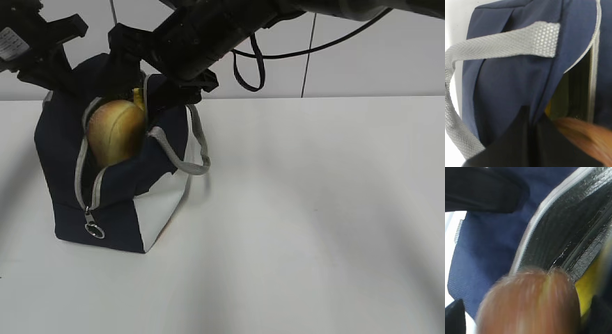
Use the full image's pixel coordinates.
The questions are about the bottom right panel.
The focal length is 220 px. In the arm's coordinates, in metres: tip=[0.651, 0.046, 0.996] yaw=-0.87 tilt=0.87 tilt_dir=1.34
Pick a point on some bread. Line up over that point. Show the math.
Bread: pixel (528, 324)
Spot straight below the gripper: (527, 313)
Gap right in the image ≈ 0.012 m
Gap up in the image ≈ -0.006 m
Image right, in the arm's axes = (cos(yaw), sin(yaw)) = (cos(-0.87), sin(-0.87)) = (0.645, -0.764)
Image up, in the arm's axes = (-sin(yaw), cos(yaw)) = (0.764, 0.645)
Move = gap right × image right + gap up × image up = 0.012 × (0.645, -0.764) + (-0.006) × (0.764, 0.645) = (0.003, -0.013) m
New position = tip + move = (0.651, 0.046) + (0.003, -0.013) = (0.654, 0.033) m
Length of the move = √(0.003² + (-0.013)²) = 0.013 m
Lined up before the move (within 0.02 m)? 0.013 < 0.02, so yes
